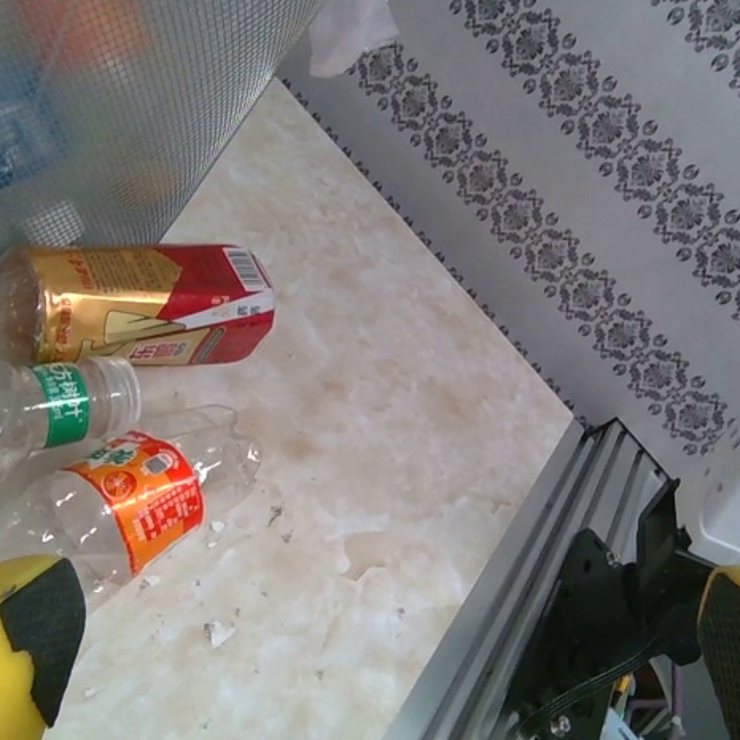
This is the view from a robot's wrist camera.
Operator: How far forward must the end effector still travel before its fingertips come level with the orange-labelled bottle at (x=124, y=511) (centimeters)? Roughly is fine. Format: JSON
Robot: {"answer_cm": 14}
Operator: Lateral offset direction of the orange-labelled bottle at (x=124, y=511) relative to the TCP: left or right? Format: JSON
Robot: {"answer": "left"}
